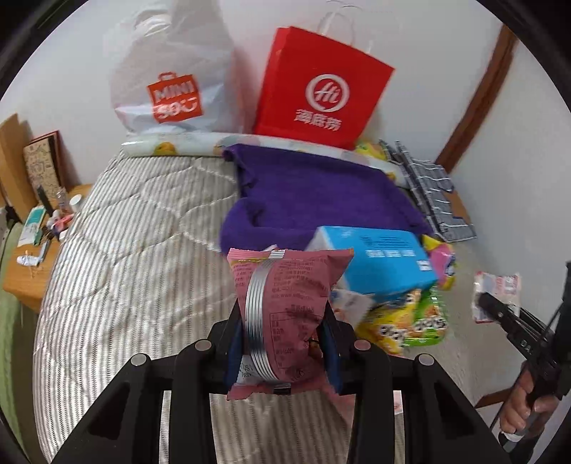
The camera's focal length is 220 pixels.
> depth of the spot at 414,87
around 412 millimeters
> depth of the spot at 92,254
around 188 millimeters
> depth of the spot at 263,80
around 375 millimeters
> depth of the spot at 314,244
around 240 millimeters
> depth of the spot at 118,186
around 263 millimeters
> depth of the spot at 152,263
around 208 millimeters
